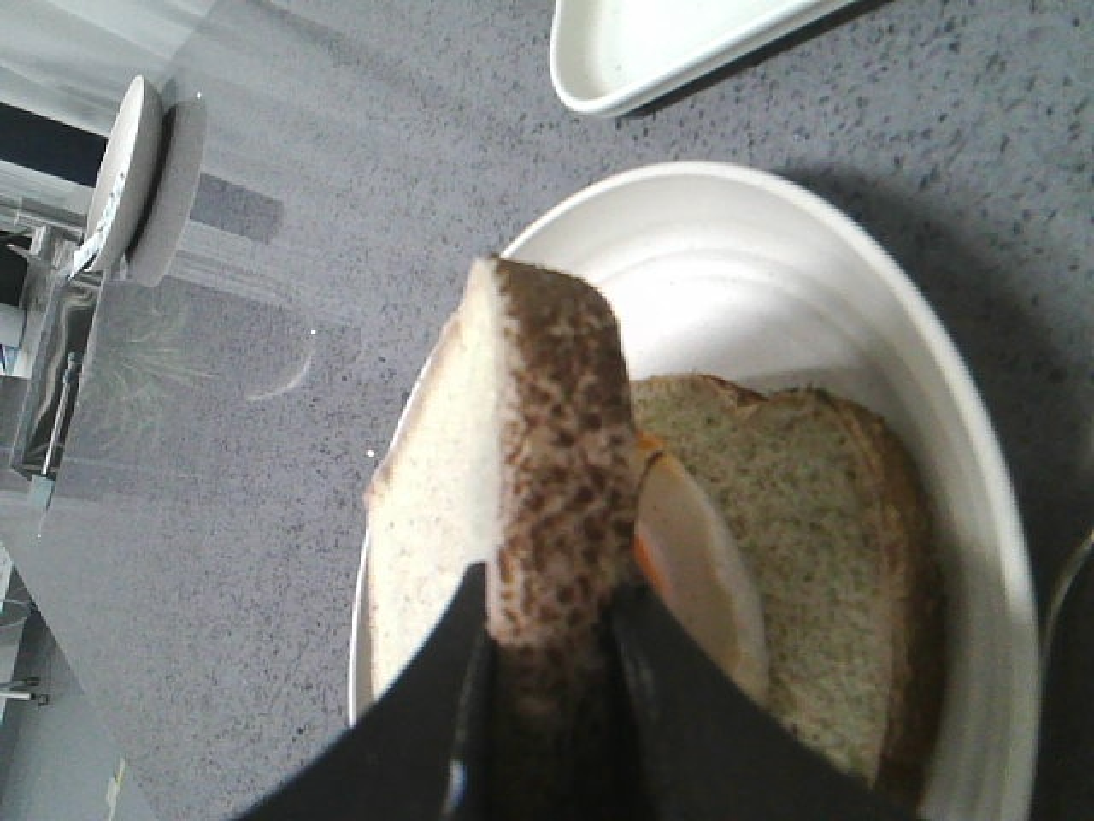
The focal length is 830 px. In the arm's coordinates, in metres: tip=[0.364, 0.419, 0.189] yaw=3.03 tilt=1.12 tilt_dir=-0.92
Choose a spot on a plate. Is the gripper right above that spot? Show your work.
Plate: pixel (730, 274)
Going straight down, the gripper lands at: (791, 627)
Offset right in the image ~ -0.014 m
Offset up in the image ~ 0.077 m
Image right, in the arm's axes = (cos(yaw), sin(yaw)) = (cos(3.03), sin(3.03)) = (-0.994, 0.111)
Image up, in the arm's axes = (-sin(yaw), cos(yaw)) = (-0.111, -0.994)
Move = offset right * image right + offset up * image up = -0.014 * (-0.994, 0.111) + 0.077 * (-0.111, -0.994) = (0.005, -0.078) m
Target = tip + move = (0.364, 0.419) + (0.005, -0.078) = (0.369, 0.341) m
Distance to move = sqrt(0.005**2 + (-0.078)**2) = 0.078 m
Lined up (within 0.02 m)? 0.078 >= 0.02, so no
